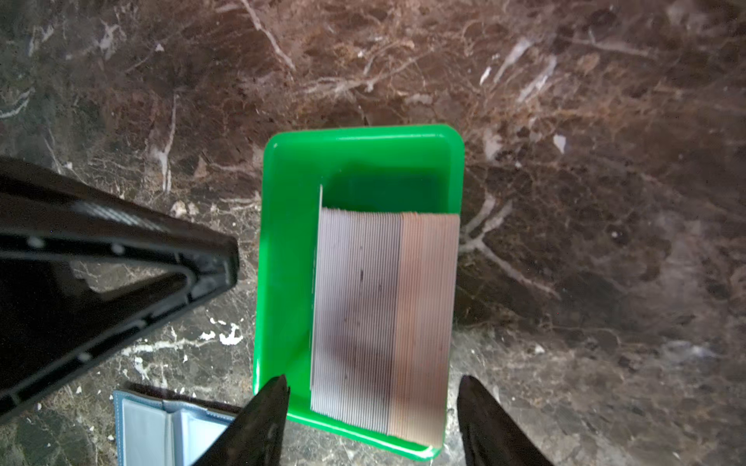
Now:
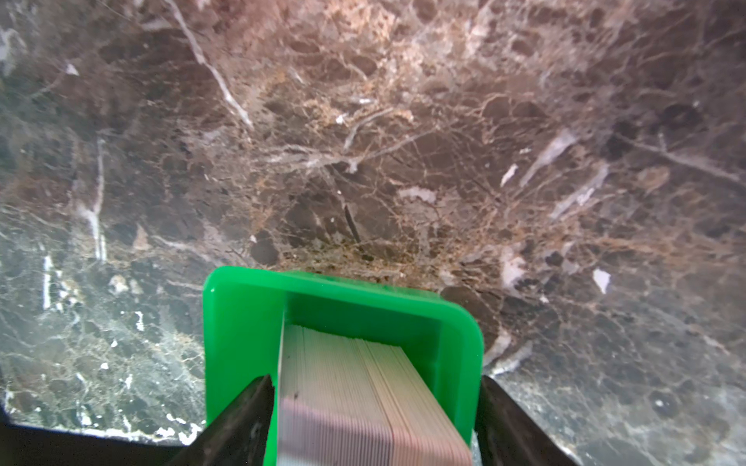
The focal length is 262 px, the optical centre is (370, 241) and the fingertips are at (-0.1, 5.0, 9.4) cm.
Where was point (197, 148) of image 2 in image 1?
[251, 91]
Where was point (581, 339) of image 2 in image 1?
[549, 192]
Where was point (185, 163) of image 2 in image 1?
[241, 103]
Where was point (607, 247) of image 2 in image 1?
[561, 117]
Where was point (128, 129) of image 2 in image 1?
[199, 85]
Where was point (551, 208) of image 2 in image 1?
[517, 94]
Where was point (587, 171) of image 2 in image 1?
[541, 64]
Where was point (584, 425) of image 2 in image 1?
[558, 263]
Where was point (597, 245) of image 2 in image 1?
[554, 117]
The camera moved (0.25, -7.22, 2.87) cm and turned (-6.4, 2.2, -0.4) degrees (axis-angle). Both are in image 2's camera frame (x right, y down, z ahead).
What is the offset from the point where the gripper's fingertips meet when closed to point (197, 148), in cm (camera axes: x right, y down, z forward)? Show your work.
In image 1: (251, 91)
Lens distortion: small
Corrected for the turn = (251, 91) rotated by (6.4, -2.2, 0.4) degrees = (230, 45)
Shift in y = 45 - 148 = -103 px
Pixels from centre = 45 - 241 = -196 px
Depth = (focal length * move down - pixels from centre * move ahead) / shift = (262 * (-7.22) - (-196) * 2.87) / (-103) = (-1891.64 - (-562.52)) / (-103) = -1329.12 / (-103) = 12.9 cm
Right of the camera: about -8.6 cm
Down from the camera: about -4.3 cm
Offset = (right, down, depth) - fingertips = (-8.6, -4.3, 12.9) - (-0.1, 5.0, 9.4) = (-8.5, -9.3, 3.5) cm
Would closing now pinch that exact spot? no
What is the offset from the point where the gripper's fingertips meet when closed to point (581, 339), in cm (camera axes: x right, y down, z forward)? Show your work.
In image 1: (549, 192)
Lens distortion: small
Corrected for the turn = (549, 192) rotated by (6.4, -2.2, 0.4) degrees = (540, 164)
Shift in y = 164 - 339 = -175 px
Pixels from centre = 164 - 241 = -77 px
Depth = (focal length * move down - pixels from centre * move ahead) / shift = (262 * (-7.22) - (-77) * 2.87) / (-175) = (-1891.64 - (-220.99)) / (-175) = -1670.65 / (-175) = 9.5 cm
Right of the camera: about 7.7 cm
Down from the camera: about 3.3 cm
Offset = (right, down, depth) - fingertips = (7.7, 3.3, 9.5) - (-0.1, 5.0, 9.4) = (7.8, -1.7, 0.1) cm
Would closing now pinch that exact spot? no
